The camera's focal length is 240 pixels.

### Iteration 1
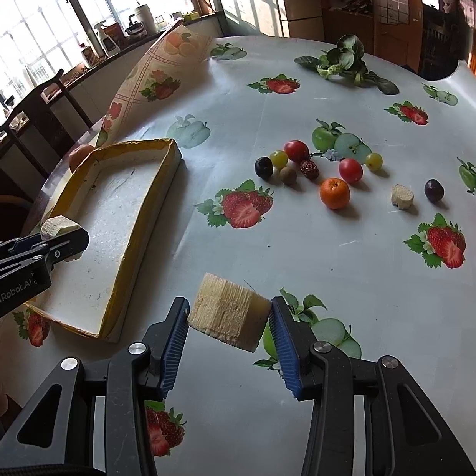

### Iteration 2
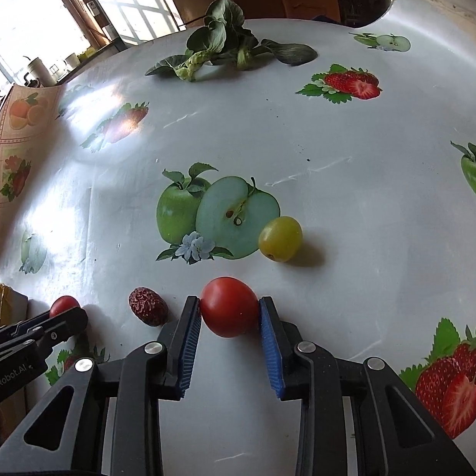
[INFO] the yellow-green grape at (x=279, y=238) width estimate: 2.3cm
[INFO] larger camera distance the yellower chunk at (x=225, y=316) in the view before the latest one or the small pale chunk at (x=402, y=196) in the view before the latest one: the small pale chunk
